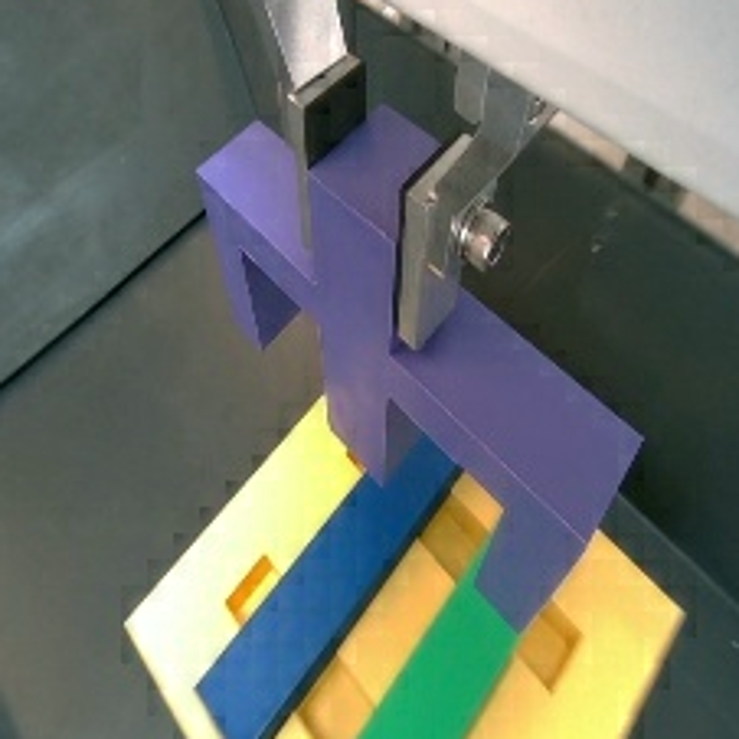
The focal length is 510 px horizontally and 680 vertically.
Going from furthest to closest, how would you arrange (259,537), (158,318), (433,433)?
1. (158,318)
2. (259,537)
3. (433,433)

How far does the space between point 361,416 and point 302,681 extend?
13.8 cm

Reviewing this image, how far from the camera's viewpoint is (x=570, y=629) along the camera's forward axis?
0.987ft

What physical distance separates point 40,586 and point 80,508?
4.8cm

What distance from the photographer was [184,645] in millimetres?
290

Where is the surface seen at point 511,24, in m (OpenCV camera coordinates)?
(0.020, -0.037, 0.074)

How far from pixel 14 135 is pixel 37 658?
0.320m

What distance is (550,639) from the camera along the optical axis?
310mm

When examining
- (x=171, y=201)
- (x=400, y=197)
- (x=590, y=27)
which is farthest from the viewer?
(x=171, y=201)

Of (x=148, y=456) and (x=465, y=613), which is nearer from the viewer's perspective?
(x=465, y=613)

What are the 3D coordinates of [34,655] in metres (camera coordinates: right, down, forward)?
(-0.230, 0.147, 0.335)

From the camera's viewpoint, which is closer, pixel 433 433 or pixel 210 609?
pixel 433 433

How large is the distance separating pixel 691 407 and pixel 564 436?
0.233 m

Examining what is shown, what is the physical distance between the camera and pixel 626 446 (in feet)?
0.447

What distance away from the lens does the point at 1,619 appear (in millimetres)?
345

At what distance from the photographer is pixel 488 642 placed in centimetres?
26.7

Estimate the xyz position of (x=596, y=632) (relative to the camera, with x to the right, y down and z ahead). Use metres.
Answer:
(0.130, 0.113, 0.295)

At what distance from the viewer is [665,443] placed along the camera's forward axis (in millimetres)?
344

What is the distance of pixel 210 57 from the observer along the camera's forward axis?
19.80 inches

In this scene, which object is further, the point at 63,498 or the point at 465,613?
the point at 63,498

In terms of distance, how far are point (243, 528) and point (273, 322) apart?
0.440 ft

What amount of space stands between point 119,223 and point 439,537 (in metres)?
0.358

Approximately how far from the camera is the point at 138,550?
14.40 inches
